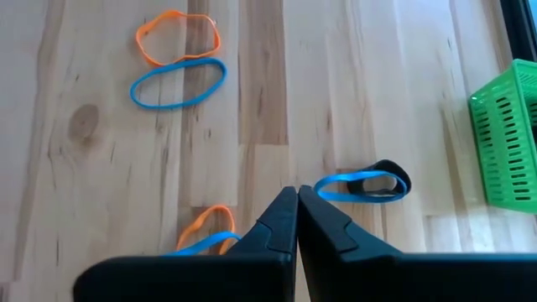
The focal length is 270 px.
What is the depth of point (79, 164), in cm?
18.4
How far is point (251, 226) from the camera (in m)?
0.210
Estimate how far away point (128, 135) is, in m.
0.197
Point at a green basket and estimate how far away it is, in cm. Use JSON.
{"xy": [502, 104], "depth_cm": 27.1}
